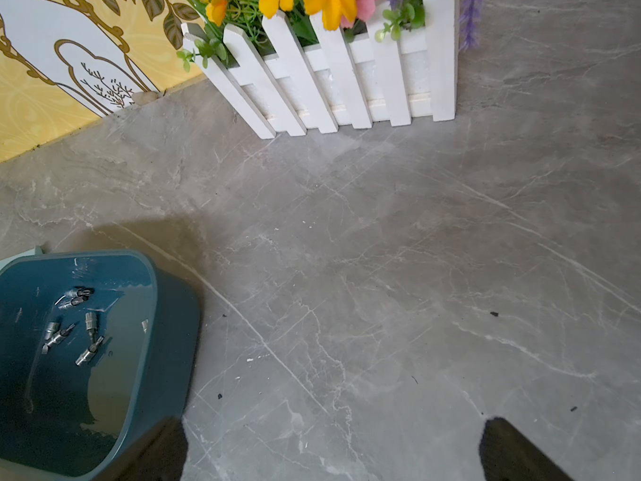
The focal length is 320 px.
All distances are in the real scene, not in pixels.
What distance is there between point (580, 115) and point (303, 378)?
290mm

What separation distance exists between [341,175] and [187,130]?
0.766 ft

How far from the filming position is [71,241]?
43.0cm

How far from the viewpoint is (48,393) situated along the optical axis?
1.140ft

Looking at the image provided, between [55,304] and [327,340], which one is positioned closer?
[327,340]

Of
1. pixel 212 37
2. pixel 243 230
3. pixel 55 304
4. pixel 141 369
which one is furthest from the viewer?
pixel 55 304

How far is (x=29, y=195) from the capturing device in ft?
1.67

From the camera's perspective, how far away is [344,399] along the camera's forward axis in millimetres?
239

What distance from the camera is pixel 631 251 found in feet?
0.68

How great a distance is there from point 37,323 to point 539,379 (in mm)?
503

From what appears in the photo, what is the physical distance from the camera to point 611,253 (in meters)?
0.21

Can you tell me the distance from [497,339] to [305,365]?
0.14 meters

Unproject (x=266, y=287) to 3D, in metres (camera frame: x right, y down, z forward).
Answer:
(-0.050, 0.041, 0.297)

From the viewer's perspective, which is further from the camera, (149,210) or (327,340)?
(149,210)

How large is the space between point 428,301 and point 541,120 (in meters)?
0.16

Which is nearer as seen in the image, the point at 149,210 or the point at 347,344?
the point at 347,344

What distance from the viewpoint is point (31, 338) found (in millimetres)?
372

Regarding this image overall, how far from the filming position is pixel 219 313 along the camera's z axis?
0.31 meters

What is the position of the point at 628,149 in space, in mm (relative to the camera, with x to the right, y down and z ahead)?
(222, -61, 227)

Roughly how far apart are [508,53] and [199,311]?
0.36 m

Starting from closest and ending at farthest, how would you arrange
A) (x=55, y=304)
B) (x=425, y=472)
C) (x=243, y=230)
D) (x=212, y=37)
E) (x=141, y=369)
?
1. (x=425, y=472)
2. (x=141, y=369)
3. (x=212, y=37)
4. (x=243, y=230)
5. (x=55, y=304)

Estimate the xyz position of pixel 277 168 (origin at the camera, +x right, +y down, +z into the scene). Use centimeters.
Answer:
(-4.4, -7.1, 34.2)

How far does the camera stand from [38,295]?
374 mm
